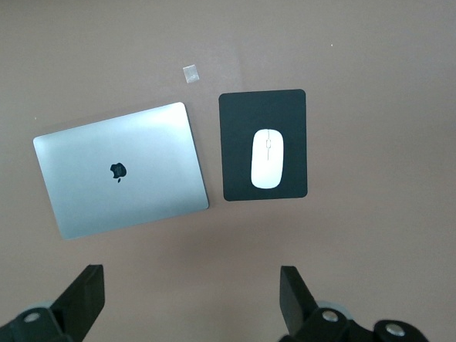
I need to move sideways to line up with the mouse at (268, 149), and the move is one hundred seventeen millimetres to the right.
From the hand's current position, the silver laptop at (124, 171) is to the left.
From the hand camera's perspective, the silver laptop at (124, 171) is offset from the gripper centerline by four millimetres up.
